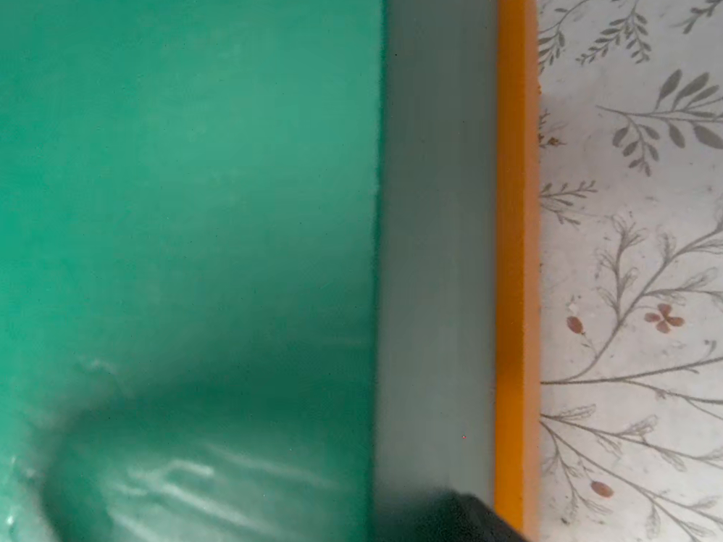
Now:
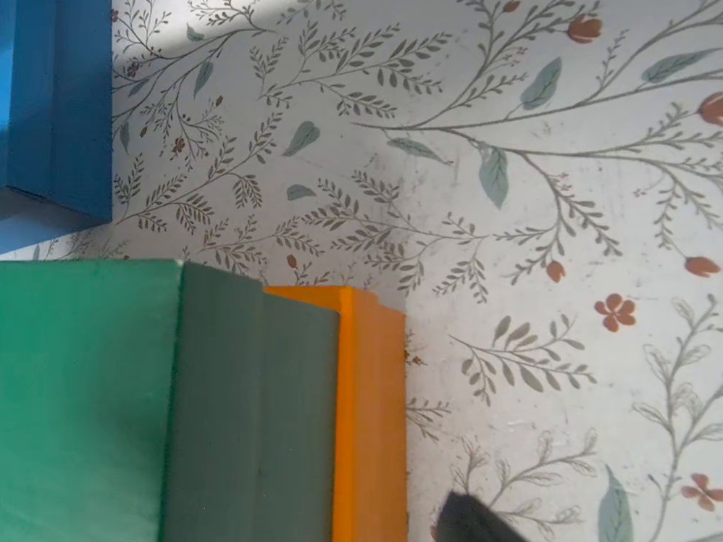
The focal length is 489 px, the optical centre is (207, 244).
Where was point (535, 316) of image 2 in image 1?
[716, 63]
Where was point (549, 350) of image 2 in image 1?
out of view
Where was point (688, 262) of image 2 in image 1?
out of view
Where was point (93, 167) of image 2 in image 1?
hidden
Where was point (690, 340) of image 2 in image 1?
out of view
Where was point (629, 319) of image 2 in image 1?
out of view
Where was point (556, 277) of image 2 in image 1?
out of view
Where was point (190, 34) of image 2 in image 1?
out of view
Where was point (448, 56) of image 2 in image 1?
out of view
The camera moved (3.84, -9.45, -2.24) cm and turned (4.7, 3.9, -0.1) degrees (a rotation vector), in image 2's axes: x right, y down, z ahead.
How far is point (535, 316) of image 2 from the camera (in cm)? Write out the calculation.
Same point in image 1: (716, 63)
Lens distortion: small, but non-square pixels can throw off triangulation
Depth: about 26.8 cm
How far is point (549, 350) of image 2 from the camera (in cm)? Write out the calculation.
Same point in image 1: out of view, so can't triangulate
Depth: about 26.2 cm
